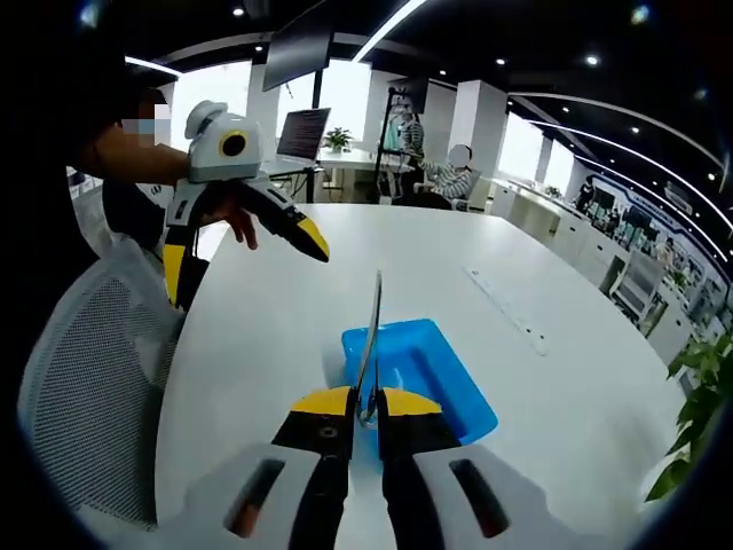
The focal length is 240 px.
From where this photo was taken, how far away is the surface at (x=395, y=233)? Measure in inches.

about 26.5 inches

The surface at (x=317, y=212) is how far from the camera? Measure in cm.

about 74.4 centimeters

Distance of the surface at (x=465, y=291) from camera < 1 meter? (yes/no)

yes

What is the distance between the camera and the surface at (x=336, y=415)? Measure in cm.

about 7.9 centimeters

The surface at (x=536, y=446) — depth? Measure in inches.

about 7.6 inches

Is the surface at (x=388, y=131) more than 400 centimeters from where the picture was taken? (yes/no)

no

